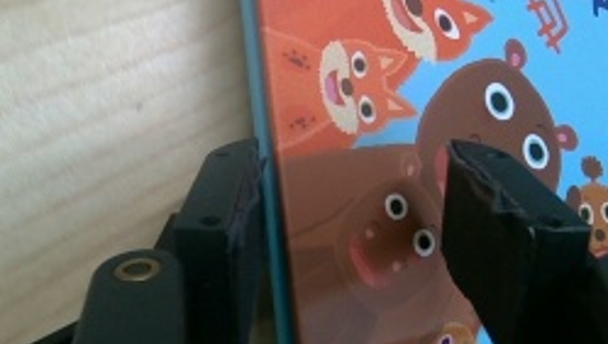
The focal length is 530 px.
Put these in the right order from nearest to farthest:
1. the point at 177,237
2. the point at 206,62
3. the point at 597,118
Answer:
the point at 177,237 < the point at 206,62 < the point at 597,118

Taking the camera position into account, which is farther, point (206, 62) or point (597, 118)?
point (597, 118)

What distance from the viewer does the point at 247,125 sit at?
116mm

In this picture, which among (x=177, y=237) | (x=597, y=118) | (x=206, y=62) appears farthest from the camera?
(x=597, y=118)

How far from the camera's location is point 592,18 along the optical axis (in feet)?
0.527

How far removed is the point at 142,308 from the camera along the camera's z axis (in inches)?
2.40

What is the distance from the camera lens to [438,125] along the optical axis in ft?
0.382

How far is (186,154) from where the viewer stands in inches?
4.40

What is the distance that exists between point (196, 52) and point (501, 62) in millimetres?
75

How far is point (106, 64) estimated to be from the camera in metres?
0.107

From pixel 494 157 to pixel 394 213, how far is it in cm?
2.2

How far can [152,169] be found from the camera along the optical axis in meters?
0.108

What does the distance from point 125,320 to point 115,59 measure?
66 millimetres

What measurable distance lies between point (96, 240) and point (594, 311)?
0.084 m

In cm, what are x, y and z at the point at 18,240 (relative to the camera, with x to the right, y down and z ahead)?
(-5.2, 1.2, 9.5)

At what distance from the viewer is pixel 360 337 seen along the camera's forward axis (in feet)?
0.321

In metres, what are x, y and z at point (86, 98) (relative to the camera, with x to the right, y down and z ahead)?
(-0.043, -0.014, 0.104)

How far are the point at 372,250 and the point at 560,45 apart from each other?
0.091 metres

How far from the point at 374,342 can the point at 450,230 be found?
2.5 centimetres

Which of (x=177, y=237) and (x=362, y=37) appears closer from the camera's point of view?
(x=177, y=237)

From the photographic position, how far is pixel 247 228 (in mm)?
81

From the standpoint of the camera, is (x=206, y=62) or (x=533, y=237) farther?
(x=206, y=62)

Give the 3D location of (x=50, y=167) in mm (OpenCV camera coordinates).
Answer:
(-48, -1, 99)
